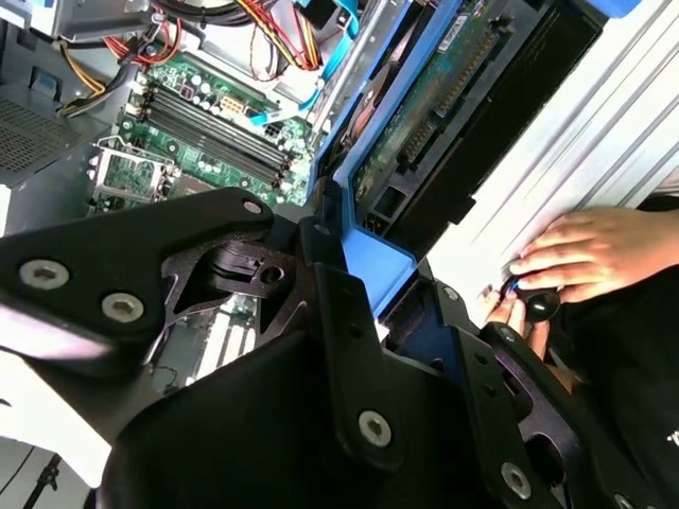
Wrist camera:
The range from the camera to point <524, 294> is 46.9 centimeters.
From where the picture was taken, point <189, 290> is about 10.2 centimeters away.
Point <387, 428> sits 6.7 centimeters from the camera.
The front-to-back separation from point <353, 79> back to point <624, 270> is 19.1 centimeters.
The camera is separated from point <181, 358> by 41.3 centimeters.
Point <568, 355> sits 58.4 centimeters from the camera.
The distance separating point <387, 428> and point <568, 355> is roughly 61.6 centimeters.
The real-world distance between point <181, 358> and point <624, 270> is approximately 46.6 centimeters.
